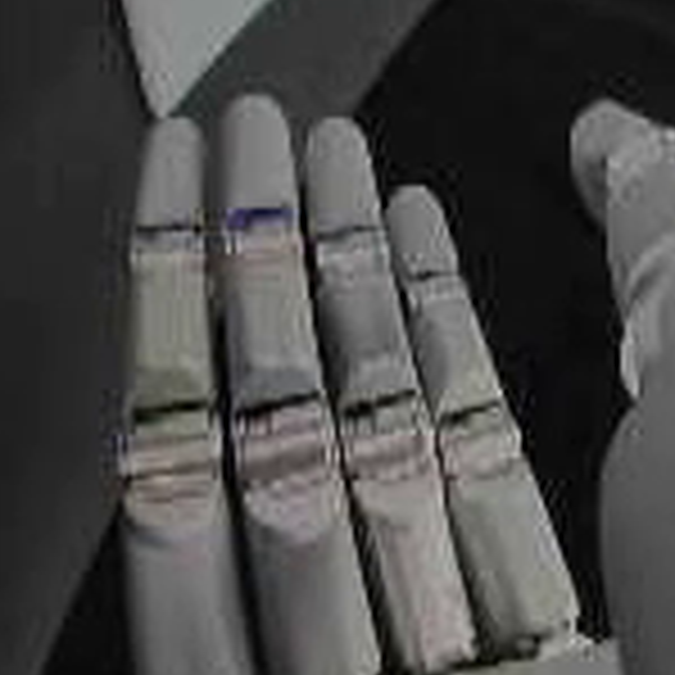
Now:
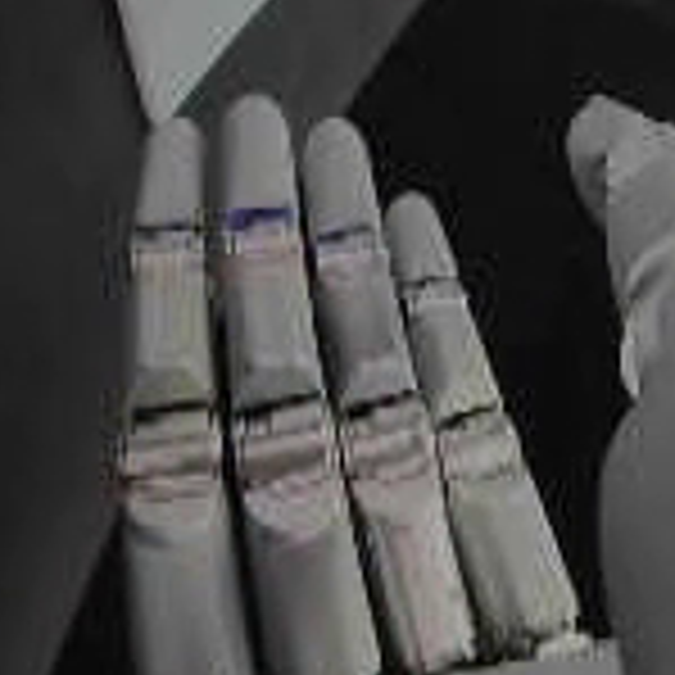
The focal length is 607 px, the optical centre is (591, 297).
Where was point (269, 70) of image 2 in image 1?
[271, 69]
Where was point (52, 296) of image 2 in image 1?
[52, 286]
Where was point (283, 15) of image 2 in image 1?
[285, 18]
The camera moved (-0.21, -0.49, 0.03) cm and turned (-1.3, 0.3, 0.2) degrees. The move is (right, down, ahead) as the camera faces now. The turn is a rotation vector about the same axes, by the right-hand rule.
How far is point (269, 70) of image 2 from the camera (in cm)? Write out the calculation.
Same point in image 1: (271, 69)
Lens distortion: too large to triangulate
Depth: about 22.8 cm
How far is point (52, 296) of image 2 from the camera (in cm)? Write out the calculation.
Same point in image 1: (52, 286)
Lens distortion: too large to triangulate
Depth: about 13.6 cm
